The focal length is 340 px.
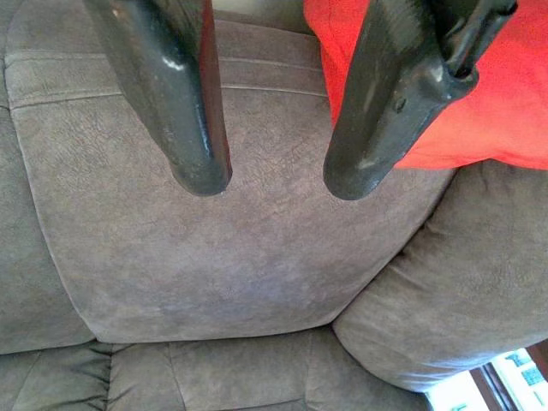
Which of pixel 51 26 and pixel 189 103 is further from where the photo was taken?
pixel 51 26

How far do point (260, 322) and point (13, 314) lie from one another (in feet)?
1.231

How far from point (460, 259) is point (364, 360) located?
366mm

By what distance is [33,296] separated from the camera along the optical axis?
18.13 inches

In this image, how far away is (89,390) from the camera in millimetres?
612

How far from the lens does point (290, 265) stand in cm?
46.5

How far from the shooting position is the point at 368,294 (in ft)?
1.948

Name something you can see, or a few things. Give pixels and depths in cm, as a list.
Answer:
- seat cushion (214, 257): 42.3 cm

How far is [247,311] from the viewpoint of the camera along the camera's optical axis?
1.830ft

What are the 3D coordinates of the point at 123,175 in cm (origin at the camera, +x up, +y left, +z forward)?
(2.8, 15.2, 33.5)

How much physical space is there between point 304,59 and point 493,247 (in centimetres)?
30.3

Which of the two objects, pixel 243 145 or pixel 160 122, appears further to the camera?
pixel 243 145

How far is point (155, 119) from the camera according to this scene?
6.3cm

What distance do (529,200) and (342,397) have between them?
0.510 meters

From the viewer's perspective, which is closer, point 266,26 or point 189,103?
point 189,103

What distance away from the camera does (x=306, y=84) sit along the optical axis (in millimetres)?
355

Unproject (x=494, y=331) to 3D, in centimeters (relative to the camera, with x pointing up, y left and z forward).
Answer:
(-18.0, -30.7, 47.1)

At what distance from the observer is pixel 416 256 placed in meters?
0.482
